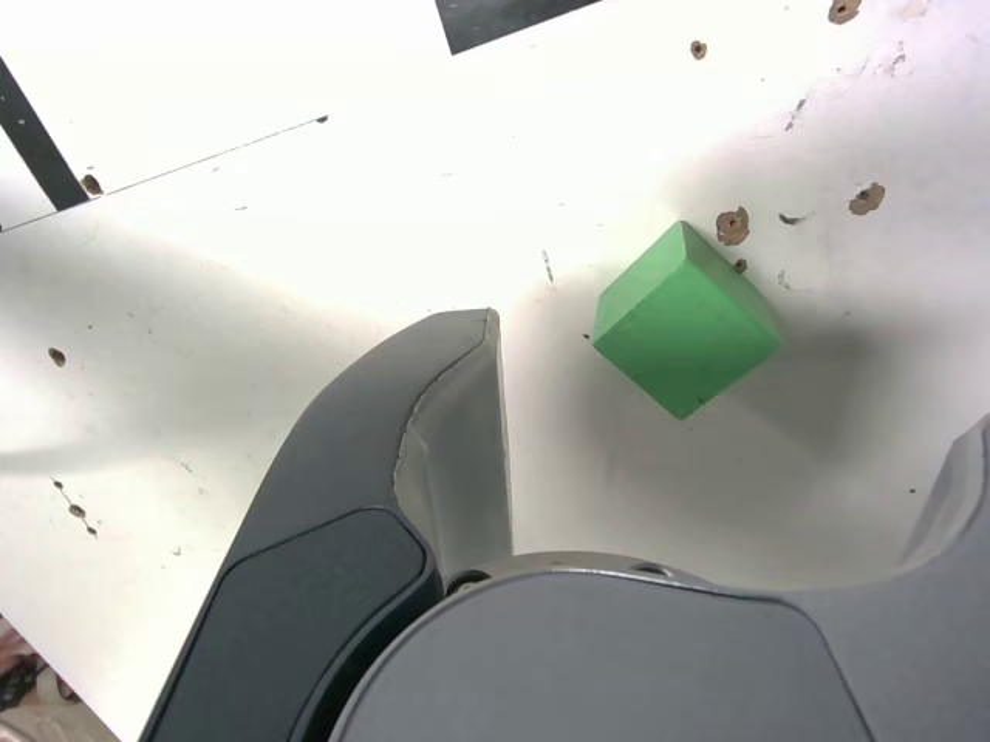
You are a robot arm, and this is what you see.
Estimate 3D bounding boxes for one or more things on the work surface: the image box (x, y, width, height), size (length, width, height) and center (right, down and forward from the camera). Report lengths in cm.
- green cube: [592, 223, 189, 196], [4.2, 4.1, 4.1], [6.1, -2.0, 19.9] cm

